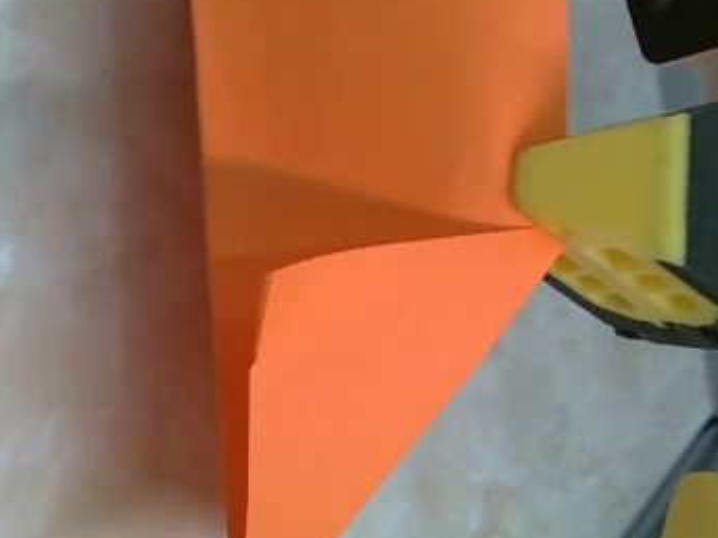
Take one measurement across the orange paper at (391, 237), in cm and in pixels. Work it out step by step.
Real size ≈ 7.3 cm
Edge pixels: (209, 248), (534, 229)
Size in the image = √((534 - 209)² + (248 - 229)²) = 326 px
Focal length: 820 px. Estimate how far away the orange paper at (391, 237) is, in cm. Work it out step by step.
Distance = focal length × real size / size in the image = 820 × 7.3 / 326 = 18.4 cm
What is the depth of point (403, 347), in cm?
17.9
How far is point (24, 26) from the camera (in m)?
0.22
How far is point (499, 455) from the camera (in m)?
0.38
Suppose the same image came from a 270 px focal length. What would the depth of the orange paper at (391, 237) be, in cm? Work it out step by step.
Distance = focal length × real size / size in the image = 270 × 7.3 / 326 = 6.0 cm
